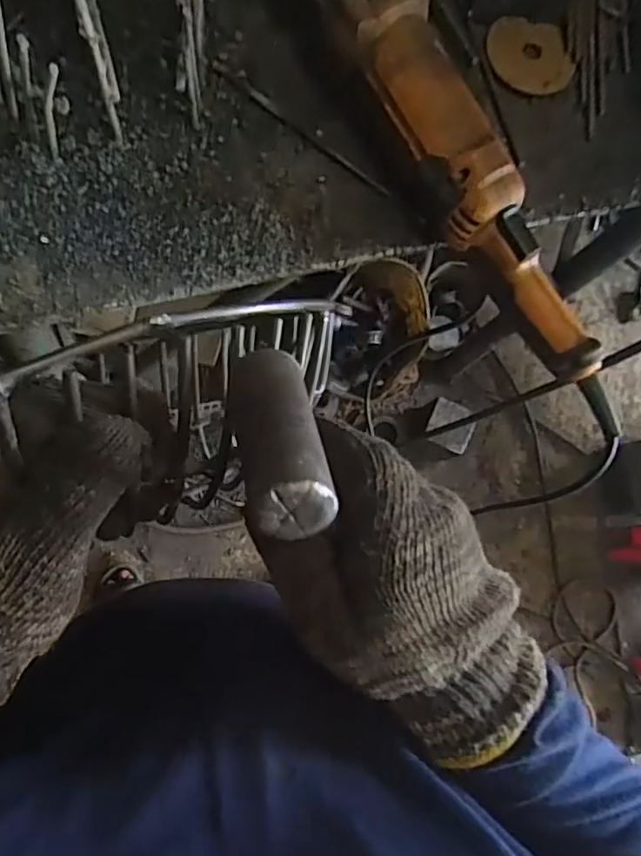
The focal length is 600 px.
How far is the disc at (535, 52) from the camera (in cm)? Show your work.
Edges: (486, 57), (571, 57)
Actual size ≈ 7.0 cm
Apparent size = 571 − 486 = 85 px
Depth = focal length × actual size / apparent size = 600 × 7.0 / 85 = 49.4 cm
